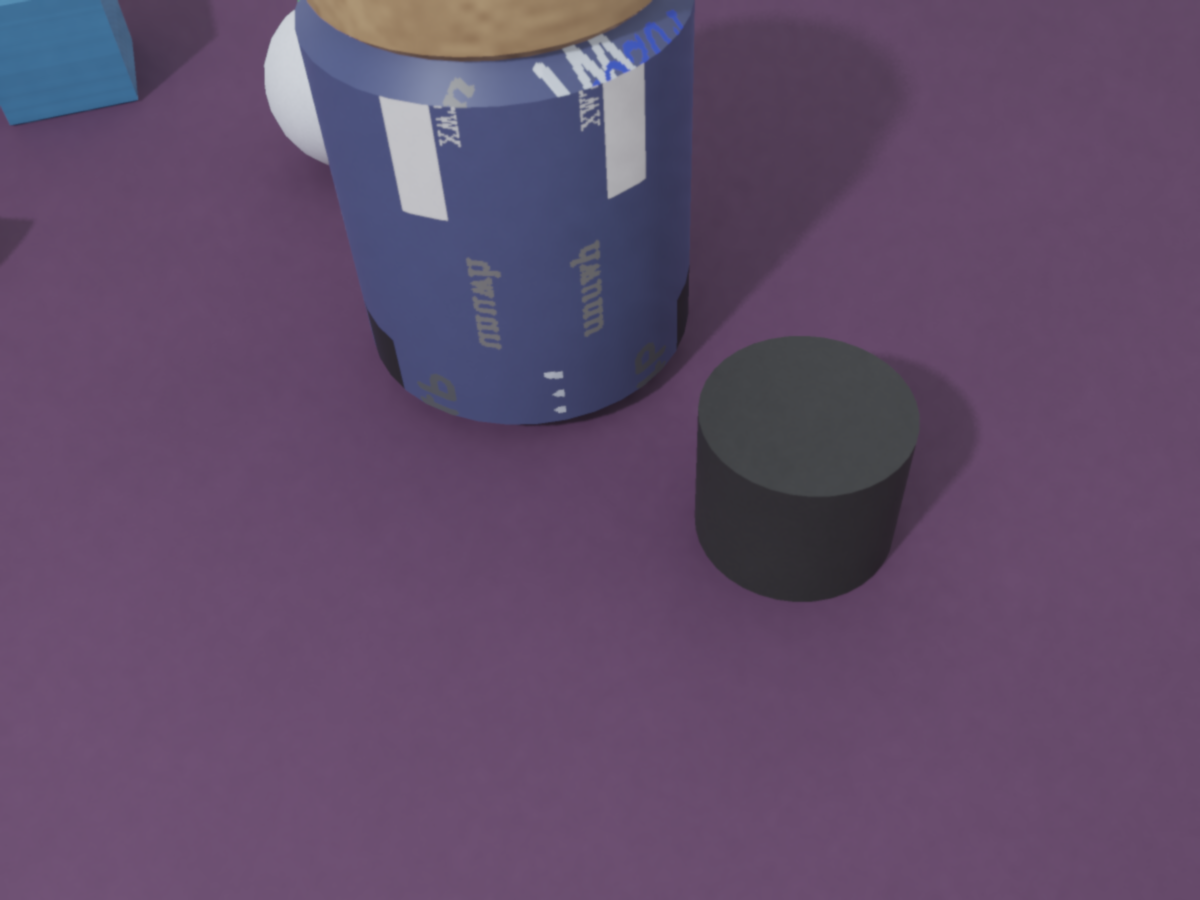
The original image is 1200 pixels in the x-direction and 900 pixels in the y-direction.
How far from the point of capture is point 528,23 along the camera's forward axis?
17.6cm

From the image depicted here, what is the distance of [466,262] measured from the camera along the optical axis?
0.678 ft

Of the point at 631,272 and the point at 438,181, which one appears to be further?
the point at 631,272

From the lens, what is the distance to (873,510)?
0.198 metres

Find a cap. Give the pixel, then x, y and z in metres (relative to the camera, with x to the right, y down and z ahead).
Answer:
(802, 466), at (0.034, 0.003, 0.195)

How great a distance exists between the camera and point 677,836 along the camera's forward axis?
18.6 cm

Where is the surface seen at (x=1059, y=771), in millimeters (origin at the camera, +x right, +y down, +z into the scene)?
(75, 52, 191)

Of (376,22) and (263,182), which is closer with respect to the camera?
(376,22)

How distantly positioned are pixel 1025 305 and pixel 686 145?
0.095 metres

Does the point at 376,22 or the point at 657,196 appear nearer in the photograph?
the point at 376,22

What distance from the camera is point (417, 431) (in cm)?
24.6

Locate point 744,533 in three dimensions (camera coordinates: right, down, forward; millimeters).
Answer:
(25, 15, 204)

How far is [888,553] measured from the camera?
22.0cm

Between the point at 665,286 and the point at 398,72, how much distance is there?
0.229 feet

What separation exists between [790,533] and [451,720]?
6.6 centimetres

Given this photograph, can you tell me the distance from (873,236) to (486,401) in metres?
0.108

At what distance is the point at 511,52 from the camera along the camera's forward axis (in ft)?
0.587

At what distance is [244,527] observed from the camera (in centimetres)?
23.1
